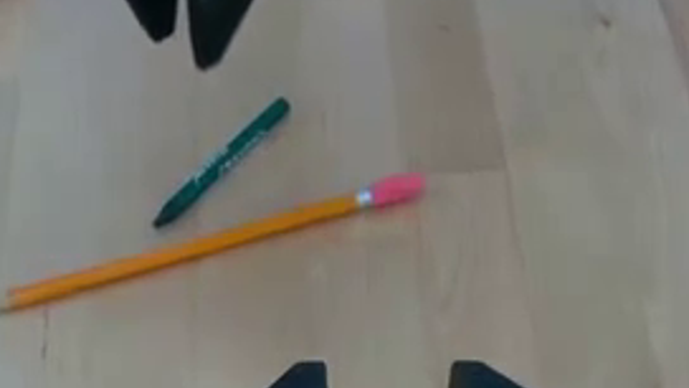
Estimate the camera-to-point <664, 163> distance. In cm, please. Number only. 39.1
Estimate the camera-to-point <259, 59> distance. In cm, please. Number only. 42.7
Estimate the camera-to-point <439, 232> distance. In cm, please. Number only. 37.1
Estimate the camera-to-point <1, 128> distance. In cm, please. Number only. 40.5
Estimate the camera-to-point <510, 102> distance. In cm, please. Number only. 41.0
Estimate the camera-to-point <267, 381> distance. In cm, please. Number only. 33.4
